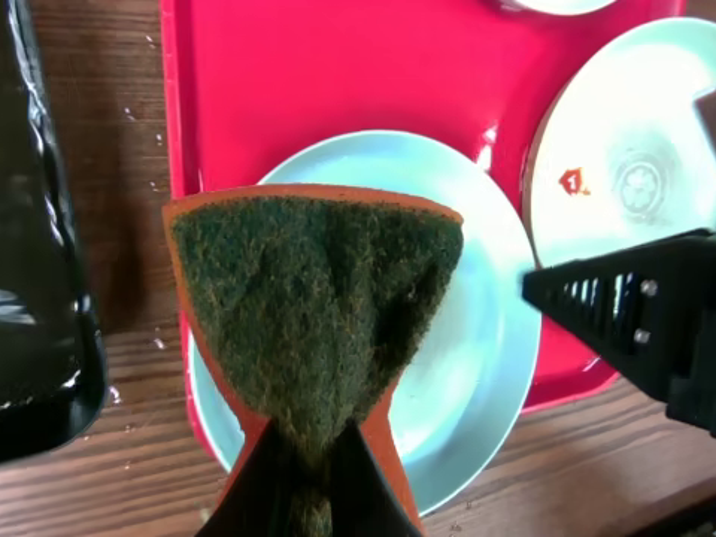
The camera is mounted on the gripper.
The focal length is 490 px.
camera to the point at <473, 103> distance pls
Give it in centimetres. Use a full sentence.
The distance between the lens and the point at <473, 103> is 26.3 centimeters.

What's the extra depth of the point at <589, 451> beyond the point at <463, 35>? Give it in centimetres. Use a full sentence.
How much farther the point at <589, 451> is than the point at <463, 35> from the camera: 10.6 centimeters.

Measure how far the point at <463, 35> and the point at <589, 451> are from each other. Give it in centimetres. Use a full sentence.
The segment joining the point at <463, 35> and the point at <589, 451> has a length of 29.3 centimeters.

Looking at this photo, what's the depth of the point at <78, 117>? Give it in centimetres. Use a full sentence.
The point at <78, 117> has a depth from the camera of 17.9 centimeters.

